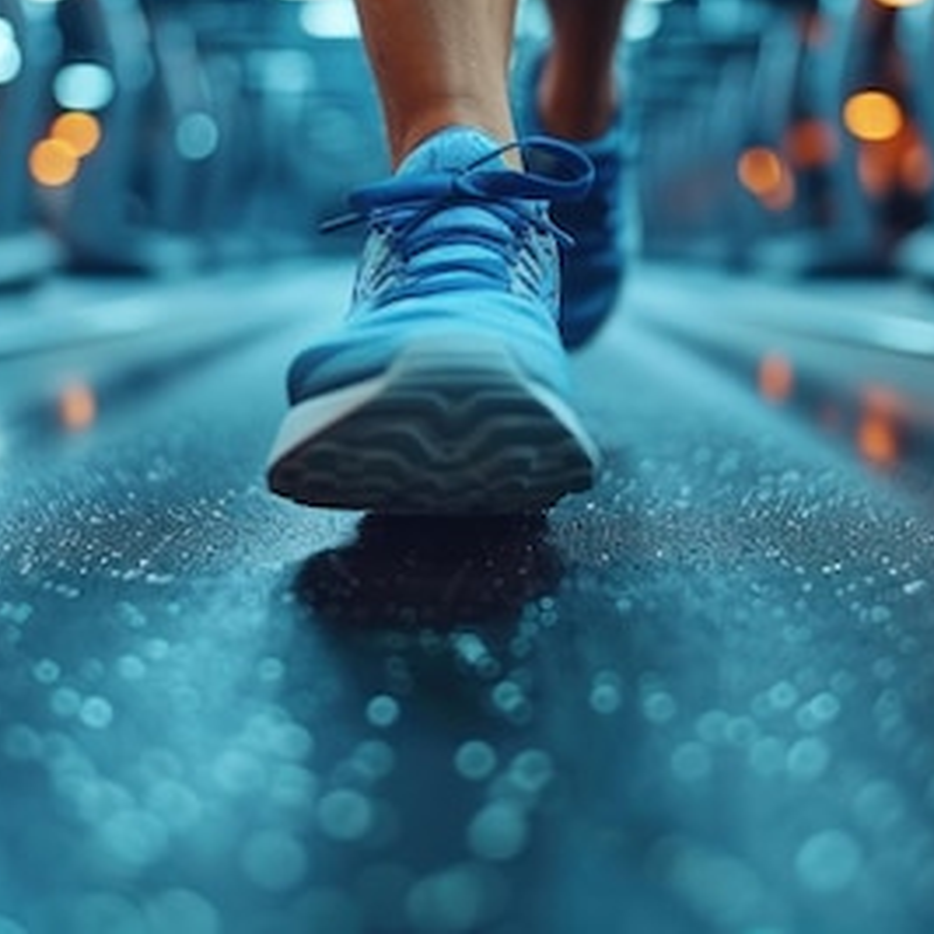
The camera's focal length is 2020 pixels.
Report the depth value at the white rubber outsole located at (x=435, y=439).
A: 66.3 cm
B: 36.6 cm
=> A
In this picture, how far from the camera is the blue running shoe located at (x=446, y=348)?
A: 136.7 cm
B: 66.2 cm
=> B
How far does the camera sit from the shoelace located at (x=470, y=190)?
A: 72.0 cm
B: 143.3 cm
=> A
